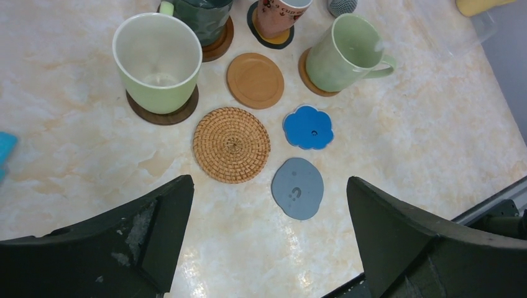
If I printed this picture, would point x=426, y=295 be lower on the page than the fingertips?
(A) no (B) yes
(B) yes
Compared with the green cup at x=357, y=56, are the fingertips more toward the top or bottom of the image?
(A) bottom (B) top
(A) bottom
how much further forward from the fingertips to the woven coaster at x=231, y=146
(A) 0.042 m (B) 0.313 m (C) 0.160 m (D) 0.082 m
(C) 0.160 m
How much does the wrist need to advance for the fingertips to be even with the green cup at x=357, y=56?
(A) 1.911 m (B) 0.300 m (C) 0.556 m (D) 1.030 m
(B) 0.300 m
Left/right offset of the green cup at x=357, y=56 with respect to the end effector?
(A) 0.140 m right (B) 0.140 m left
(A) 0.140 m right
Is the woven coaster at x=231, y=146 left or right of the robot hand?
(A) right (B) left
(B) left
